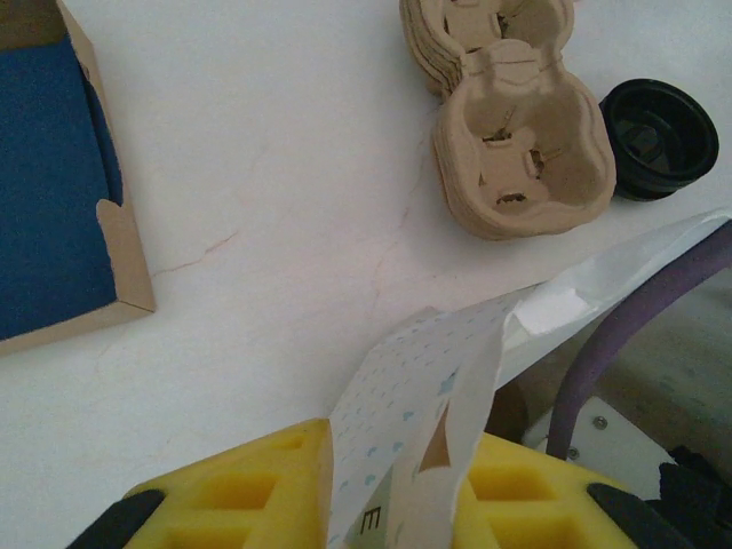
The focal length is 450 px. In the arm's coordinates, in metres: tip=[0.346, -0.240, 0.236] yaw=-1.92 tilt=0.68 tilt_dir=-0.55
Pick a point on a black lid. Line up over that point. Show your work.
Black lid: pixel (665, 142)
Spot straight below the gripper: (322, 393)
Gap right in the picture ~ 0.262 m
Gap up in the picture ~ 0.186 m
Picture right, in the arm's axes = (cos(yaw), sin(yaw)) = (cos(-1.92), sin(-1.92)) = (-0.342, -0.940)
Picture up, in the arm's axes = (-sin(yaw), cos(yaw)) = (0.940, -0.342)
Move = gap right * picture right + gap up * picture up = 0.262 * (-0.342, -0.940) + 0.186 * (0.940, -0.342) = (0.085, -0.310) m
Target = tip + move = (0.346, -0.240) + (0.085, -0.310) = (0.431, -0.550) m
Length of the move = sqrt(0.085**2 + (-0.310)**2) = 0.321 m
Already lined up (within 0.02 m)? 0.321 >= 0.02, so no
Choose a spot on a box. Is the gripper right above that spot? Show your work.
Box: pixel (74, 277)
Spot straight below the gripper: (322, 393)
Gap right in the picture ~ -0.161 m
Gap up in the picture ~ 0.074 m
Picture right, in the arm's axes = (cos(yaw), sin(yaw)) = (cos(-1.92), sin(-1.92)) = (-0.342, -0.940)
Picture up, in the arm's axes = (-sin(yaw), cos(yaw)) = (0.940, -0.342)
Move = gap right * picture right + gap up * picture up = -0.161 * (-0.342, -0.940) + 0.074 * (0.940, -0.342) = (0.125, 0.126) m
Target = tip + move = (0.346, -0.240) + (0.125, 0.126) = (0.471, -0.114) m
Length of the move = sqrt(0.125**2 + 0.126**2) = 0.177 m
Lined up (within 0.02 m)? 0.177 >= 0.02, so no
